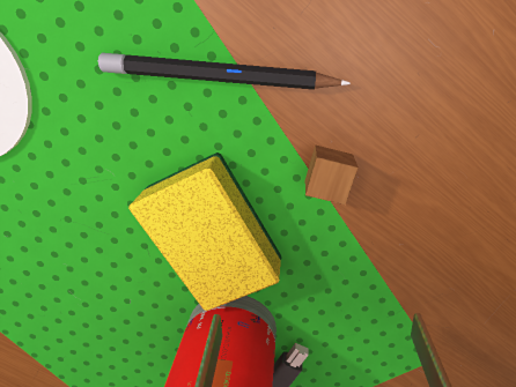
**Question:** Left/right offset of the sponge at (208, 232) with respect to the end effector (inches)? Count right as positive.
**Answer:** -2.4

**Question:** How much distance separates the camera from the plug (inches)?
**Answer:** 11.8

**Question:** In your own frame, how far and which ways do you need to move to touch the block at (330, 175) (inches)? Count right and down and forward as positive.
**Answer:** +0.4, -1.5, +3.1

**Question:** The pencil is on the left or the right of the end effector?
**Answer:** left

